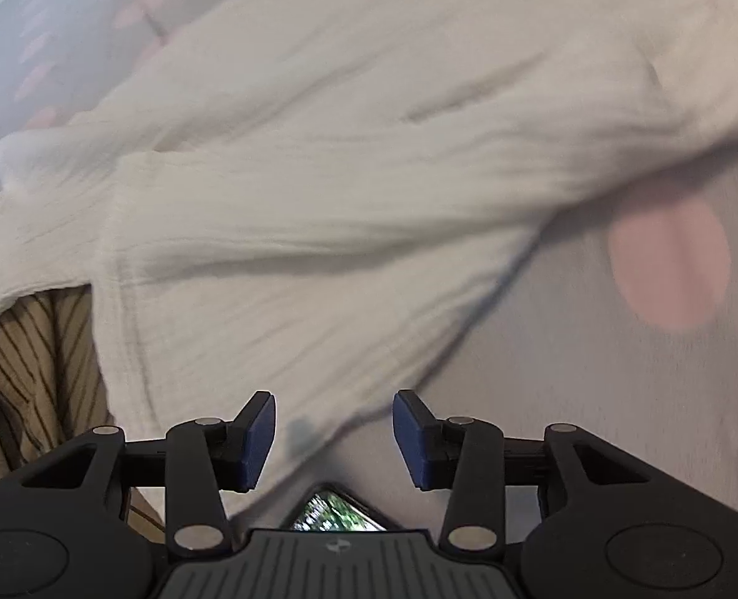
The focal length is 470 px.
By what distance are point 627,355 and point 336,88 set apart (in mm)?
207

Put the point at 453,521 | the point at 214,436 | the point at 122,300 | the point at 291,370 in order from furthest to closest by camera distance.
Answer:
the point at 122,300
the point at 291,370
the point at 214,436
the point at 453,521

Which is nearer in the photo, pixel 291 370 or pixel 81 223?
pixel 291 370

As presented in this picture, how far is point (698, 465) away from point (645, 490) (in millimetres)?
113

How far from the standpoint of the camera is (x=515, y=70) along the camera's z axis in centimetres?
22.5

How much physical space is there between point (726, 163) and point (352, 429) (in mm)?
225

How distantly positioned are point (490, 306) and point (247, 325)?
0.359 feet

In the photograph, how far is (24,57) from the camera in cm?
48.0

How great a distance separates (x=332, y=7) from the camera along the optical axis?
0.937 feet

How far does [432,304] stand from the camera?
193 mm

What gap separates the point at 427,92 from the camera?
0.766ft

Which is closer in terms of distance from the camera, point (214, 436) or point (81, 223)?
point (214, 436)

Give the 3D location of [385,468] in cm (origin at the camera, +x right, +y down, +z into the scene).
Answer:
(0.7, 6.6, 17.4)

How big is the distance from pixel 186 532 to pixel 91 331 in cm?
19.9

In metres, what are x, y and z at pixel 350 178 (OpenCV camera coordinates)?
(-0.009, -0.059, 0.220)

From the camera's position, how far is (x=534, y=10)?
23.9 centimetres

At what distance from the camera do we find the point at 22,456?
0.18 meters

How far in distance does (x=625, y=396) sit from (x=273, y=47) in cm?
29.6

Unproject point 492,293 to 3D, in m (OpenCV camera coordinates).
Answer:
(0.051, -0.002, 0.188)

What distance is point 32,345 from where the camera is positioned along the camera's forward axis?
0.21 m

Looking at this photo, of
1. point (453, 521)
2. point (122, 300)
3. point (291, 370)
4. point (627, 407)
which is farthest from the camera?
point (122, 300)

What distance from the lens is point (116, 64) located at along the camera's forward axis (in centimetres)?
34.8

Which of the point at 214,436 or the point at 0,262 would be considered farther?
the point at 0,262
